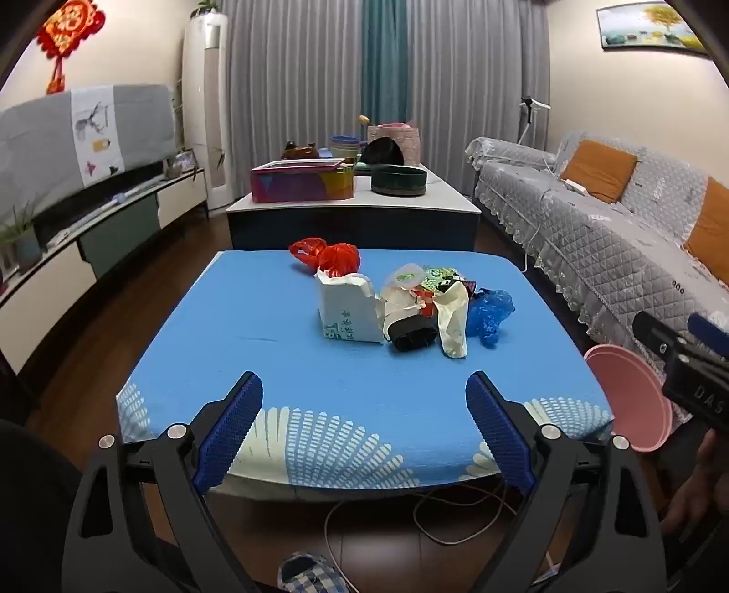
Prompt: Where along the depth axis is the spot at (x=536, y=195), counting from the camera in cm? Number only.
Response: 104.7

Prompt: What's the depth of the spot at (x=166, y=197) in this frame in cm? Number only.
Response: 124.7

Prompt: Can you measure the spot at (x=265, y=191) to the spot at (x=432, y=366) in cm? Number only.
Response: 52.3

Prompt: Looking at this photo, is the spot at (x=265, y=191) or the spot at (x=204, y=343) farther from where the picture was taken?
Response: spot at (x=265, y=191)

